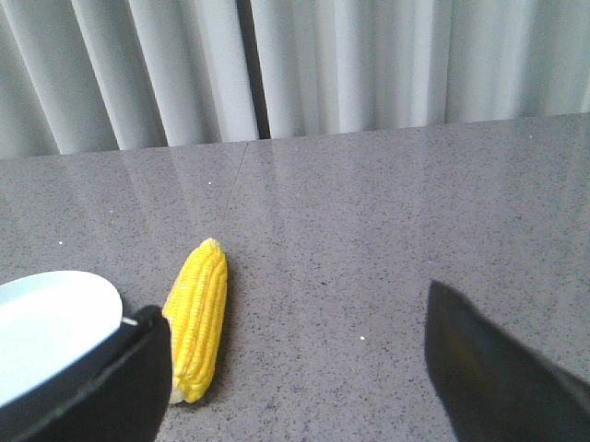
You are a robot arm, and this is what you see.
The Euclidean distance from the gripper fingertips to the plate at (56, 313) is 0.398 meters.
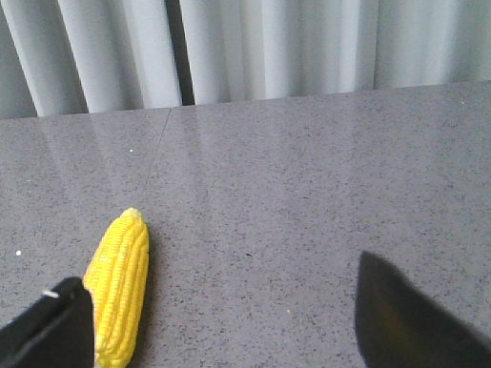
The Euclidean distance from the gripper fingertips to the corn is 0.265 meters.
